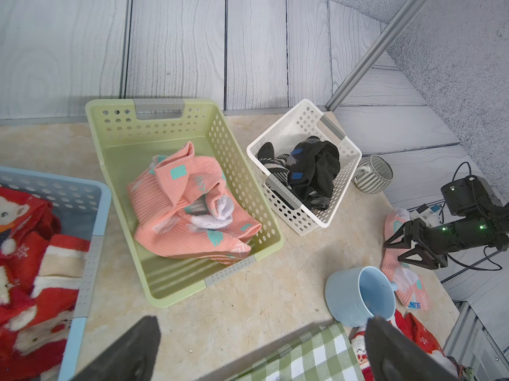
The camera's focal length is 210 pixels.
gripper to the blue mug: go left or go right?
right

Align with the blue basket seen at x=80, y=197: left or right?
left

How far away along the pointing direction is the blue mug from the gripper fingertips? In inches, please. Just the number.
8.0

please estimate depth for the blue basket seen at x=80, y=197
In inches, please. Just the number.
10.9

Determine the axial distance between the fingertips and the green basket seen at x=132, y=137. In inches, please. Just the number.
12.8

What move in the plane perpendicular to the gripper's axis makes the tool tip face the green basket seen at x=132, y=137 head-on? In inches, please. Just the number. Count left and down as positive.
[+8.6, -0.5]

